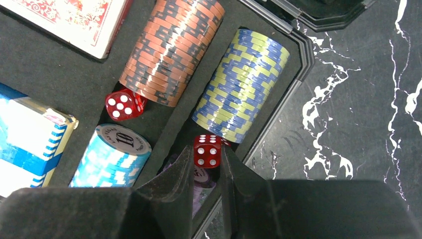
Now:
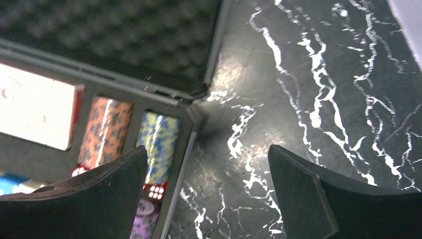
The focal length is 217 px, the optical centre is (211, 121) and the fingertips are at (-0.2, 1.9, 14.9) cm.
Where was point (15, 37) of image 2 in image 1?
out of view
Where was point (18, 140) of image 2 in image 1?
[16, 22]
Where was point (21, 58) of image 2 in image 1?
out of view
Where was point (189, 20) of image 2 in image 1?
out of view
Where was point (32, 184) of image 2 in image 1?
[31, 105]
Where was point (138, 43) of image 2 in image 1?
out of view
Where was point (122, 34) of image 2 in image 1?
out of view
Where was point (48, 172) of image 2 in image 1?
[60, 90]
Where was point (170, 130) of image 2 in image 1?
[278, 68]
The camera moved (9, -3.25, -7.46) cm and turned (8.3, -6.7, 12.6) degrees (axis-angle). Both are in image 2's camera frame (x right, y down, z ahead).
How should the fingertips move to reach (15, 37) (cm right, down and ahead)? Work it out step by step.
In image 1: out of view, so can't triangulate
Depth ≈ 21.1 cm
Right of the camera ≈ -19.4 cm
Down from the camera ≈ -8.3 cm
Offset = (right, down, depth) - fingertips = (-19.4, -8.3, 21.1) - (-0.2, 1.9, 14.9) = (-19.2, -10.2, 6.2) cm
Would the fingertips close on that exact spot? no
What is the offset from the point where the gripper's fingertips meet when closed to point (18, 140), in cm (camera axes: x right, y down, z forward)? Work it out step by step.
In image 1: (16, 22)
Lens distortion: small
With the camera's turn undone = (16, 22) rotated by (-8.3, 6.7, -12.6) degrees = (53, 101)
Disparity in y = 101 - 140 = -39 px
Pixels from centre = 101 - 121 = -20 px
Depth = (focal length · move down - pixels from centre · move ahead) / disparity = (217 · (-3.25) - (-20) · (-7.46)) / (-39) = (-705.25 - 149.2) / (-39) = -854.45 / (-39) = 21.9 cm
Right of the camera ≈ -19.8 cm
Down from the camera ≈ 1.9 cm
Offset = (right, down, depth) - fingertips = (-19.8, 1.9, 21.9) - (-0.2, 1.9, 14.9) = (-19.6, 0.0, 7.0) cm
Would the fingertips close on that exact spot? no
